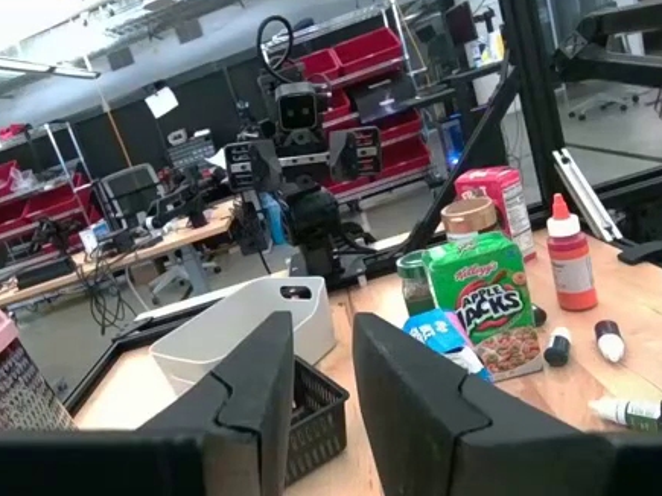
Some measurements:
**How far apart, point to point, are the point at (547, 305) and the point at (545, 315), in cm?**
3.4 centimetres.

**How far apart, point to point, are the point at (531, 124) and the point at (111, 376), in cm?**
71.8 centimetres.

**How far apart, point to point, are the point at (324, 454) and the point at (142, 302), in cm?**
330.8 centimetres.

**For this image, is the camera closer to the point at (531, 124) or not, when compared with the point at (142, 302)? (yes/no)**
Yes.

